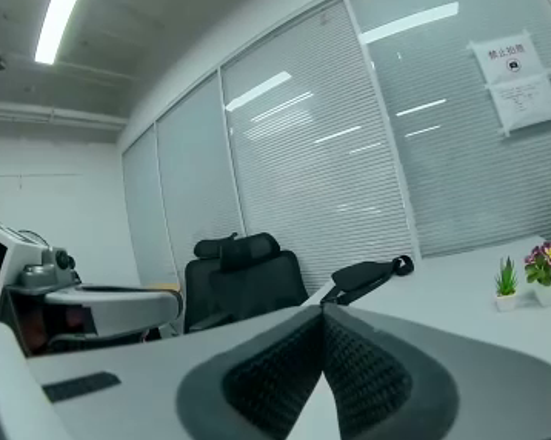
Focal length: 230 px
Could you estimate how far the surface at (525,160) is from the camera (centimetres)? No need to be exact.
62 cm
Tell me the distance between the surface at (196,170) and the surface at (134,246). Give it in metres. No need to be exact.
1.72 m
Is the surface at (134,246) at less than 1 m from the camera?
no
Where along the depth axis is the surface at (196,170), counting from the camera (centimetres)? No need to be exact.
190 cm
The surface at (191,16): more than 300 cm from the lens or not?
no
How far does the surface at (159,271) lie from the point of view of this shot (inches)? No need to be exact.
100 in
